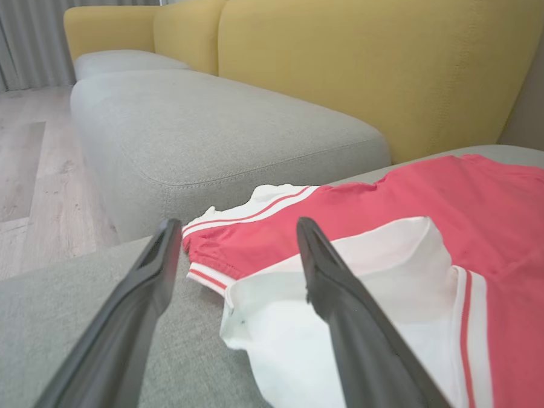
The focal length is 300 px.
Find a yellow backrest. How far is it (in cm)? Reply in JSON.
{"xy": [399, 47], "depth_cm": 62.3}
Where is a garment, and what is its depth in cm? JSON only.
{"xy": [541, 248], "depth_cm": 20.9}
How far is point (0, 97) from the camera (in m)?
2.45
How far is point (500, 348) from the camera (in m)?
0.14
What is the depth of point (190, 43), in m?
1.62
